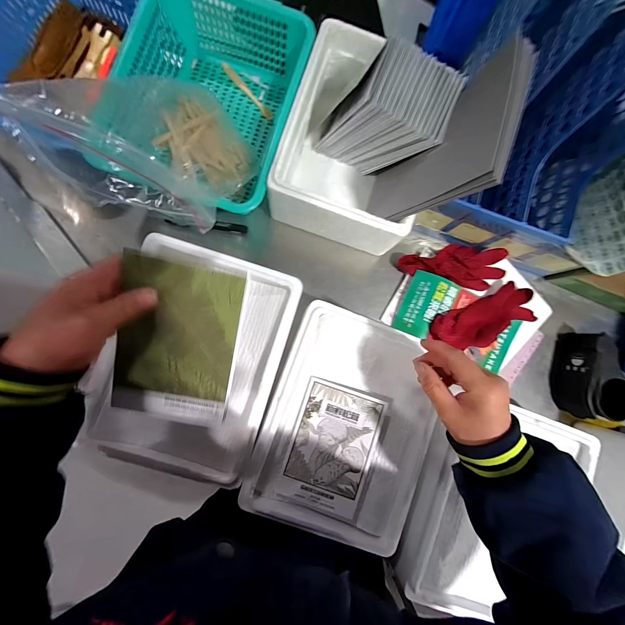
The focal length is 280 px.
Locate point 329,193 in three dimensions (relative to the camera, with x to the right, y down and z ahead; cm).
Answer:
(3.2, -22.4, 52.2)

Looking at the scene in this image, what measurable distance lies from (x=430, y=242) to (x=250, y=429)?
47.6cm

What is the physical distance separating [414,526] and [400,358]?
24.5cm

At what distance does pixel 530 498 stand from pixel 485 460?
40 millimetres

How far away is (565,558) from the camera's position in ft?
0.746

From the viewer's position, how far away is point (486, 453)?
10.52 inches

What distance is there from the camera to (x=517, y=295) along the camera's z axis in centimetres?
49.7

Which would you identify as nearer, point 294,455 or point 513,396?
point 294,455

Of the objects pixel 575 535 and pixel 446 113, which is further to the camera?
pixel 446 113

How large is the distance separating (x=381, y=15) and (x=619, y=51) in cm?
41.1

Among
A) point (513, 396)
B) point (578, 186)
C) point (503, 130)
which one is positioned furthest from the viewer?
point (513, 396)

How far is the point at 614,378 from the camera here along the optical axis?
1.604 ft

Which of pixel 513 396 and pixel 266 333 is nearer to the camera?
pixel 266 333

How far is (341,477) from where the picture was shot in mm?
382

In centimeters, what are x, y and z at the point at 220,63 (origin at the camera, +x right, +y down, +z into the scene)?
(-17.7, -47.6, 53.0)

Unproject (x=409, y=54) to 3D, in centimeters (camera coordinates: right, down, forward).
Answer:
(13.6, -36.3, 39.0)

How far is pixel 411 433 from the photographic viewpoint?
40.3cm

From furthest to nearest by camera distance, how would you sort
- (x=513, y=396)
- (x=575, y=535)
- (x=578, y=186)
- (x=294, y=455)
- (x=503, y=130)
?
1. (x=513, y=396)
2. (x=578, y=186)
3. (x=294, y=455)
4. (x=503, y=130)
5. (x=575, y=535)

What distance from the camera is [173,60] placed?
495mm

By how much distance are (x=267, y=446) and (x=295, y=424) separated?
0.152 feet

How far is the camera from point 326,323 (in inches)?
15.40

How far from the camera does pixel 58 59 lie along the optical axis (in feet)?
1.686

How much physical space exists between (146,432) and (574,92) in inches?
30.73
